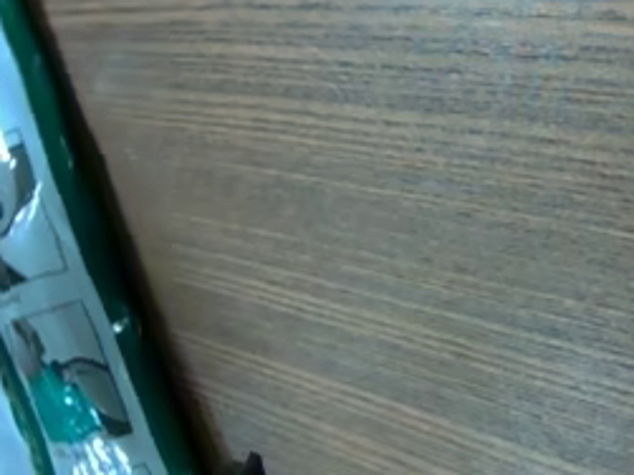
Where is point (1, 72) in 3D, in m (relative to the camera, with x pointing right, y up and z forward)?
(-0.083, 0.045, 0.242)

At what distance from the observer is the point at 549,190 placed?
138mm

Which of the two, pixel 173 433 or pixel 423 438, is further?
pixel 173 433

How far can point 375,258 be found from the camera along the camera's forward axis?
172mm

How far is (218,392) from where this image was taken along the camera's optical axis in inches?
8.95

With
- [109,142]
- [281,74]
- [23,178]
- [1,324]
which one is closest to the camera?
[281,74]

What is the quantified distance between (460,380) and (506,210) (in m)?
0.040

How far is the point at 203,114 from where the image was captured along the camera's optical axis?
0.647 ft

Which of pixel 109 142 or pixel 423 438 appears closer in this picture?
pixel 423 438

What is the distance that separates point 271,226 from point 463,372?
0.186ft

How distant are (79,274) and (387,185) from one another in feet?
0.367

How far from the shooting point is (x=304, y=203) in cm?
18.2

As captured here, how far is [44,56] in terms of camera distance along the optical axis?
23.7cm

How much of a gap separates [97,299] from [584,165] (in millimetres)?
152

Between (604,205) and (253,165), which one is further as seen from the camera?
(253,165)

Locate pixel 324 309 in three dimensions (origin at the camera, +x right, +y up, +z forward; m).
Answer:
(0.003, -0.016, 0.188)

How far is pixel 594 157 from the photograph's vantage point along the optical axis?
130mm

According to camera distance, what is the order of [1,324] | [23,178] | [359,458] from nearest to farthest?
[359,458] < [23,178] < [1,324]

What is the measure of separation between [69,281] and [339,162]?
108 mm

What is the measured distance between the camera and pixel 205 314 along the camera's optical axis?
0.220 metres

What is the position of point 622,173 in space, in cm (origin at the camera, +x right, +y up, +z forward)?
(5.0, 1.0, 12.7)

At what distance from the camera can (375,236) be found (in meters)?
0.170
